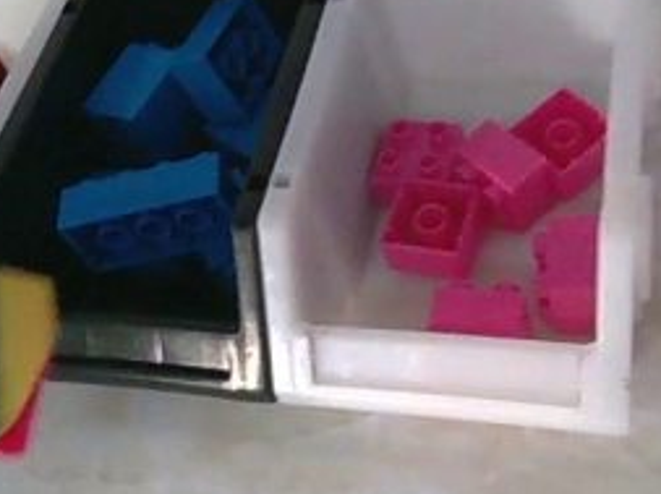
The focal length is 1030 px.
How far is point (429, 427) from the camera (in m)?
0.370
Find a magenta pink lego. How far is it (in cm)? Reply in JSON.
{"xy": [563, 129], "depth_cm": 40.4}
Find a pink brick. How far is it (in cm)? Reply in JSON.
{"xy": [515, 176], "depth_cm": 38.1}
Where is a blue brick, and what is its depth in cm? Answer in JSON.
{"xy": [231, 56], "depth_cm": 42.5}
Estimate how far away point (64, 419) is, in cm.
41.1
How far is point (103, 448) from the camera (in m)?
0.400
